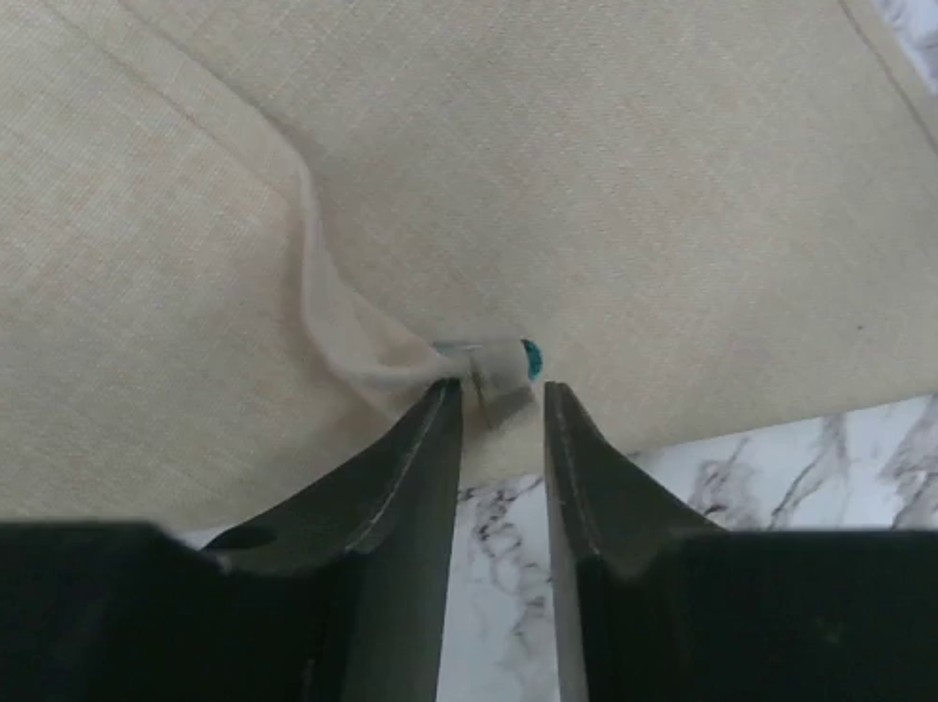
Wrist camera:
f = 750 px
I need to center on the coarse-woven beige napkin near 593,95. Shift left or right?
right
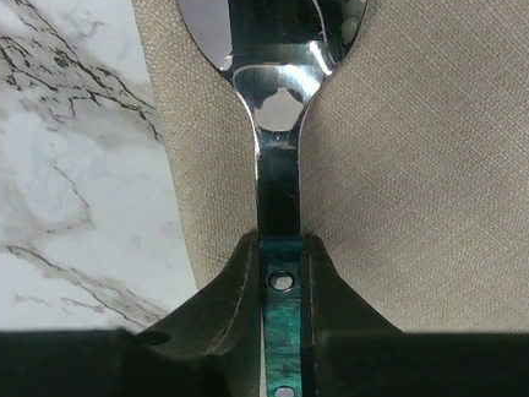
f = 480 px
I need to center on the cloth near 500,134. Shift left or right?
right
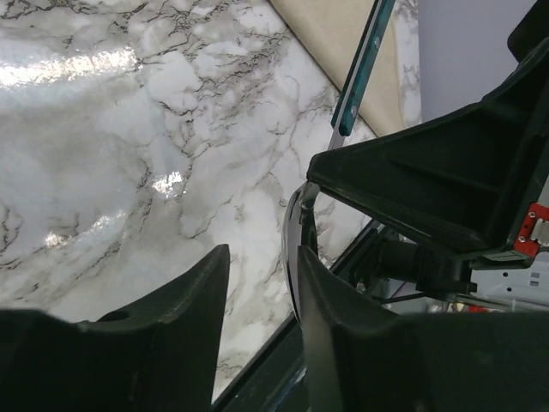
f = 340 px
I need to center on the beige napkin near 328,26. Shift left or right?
right
